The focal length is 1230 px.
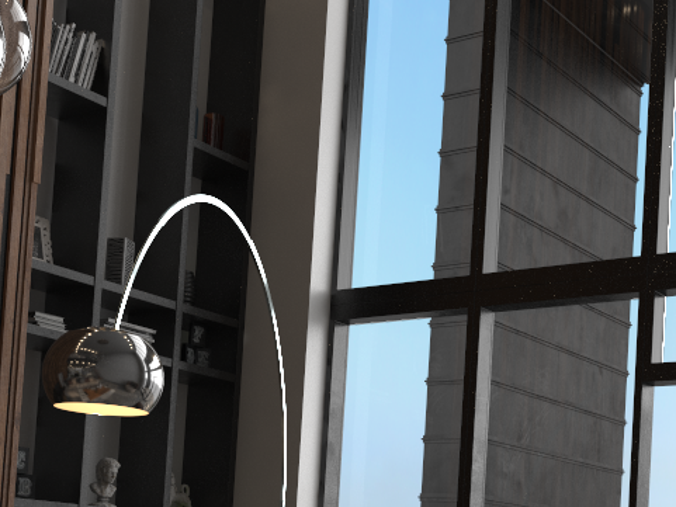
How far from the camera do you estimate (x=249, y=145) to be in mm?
6615

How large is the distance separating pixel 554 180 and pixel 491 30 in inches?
31.6

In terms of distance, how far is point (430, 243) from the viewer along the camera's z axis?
6139 mm

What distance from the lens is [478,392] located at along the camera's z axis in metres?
5.66

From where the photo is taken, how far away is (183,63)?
20.9ft

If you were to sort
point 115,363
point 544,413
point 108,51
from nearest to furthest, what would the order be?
point 115,363 < point 544,413 < point 108,51

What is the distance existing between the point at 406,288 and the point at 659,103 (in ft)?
4.71

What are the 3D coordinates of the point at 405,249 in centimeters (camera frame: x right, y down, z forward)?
(34, -2, 622)

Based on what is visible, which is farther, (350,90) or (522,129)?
(350,90)

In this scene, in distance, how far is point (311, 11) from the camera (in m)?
6.62

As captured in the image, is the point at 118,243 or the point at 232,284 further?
the point at 232,284

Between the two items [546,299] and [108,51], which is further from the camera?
[108,51]

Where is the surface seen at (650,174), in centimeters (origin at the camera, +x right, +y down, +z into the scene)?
(133, -33, 538)

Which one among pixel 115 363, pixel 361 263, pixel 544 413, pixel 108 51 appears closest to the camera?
pixel 115 363

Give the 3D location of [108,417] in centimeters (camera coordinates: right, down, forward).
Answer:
(-112, 80, 604)

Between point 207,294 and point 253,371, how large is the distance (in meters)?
0.53

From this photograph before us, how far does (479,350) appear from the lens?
5700mm

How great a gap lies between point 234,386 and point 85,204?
3.87 ft

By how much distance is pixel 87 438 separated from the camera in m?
5.49

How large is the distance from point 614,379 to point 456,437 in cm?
84

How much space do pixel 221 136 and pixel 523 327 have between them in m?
1.94

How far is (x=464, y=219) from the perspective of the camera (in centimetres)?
605

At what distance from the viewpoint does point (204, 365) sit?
6274 millimetres
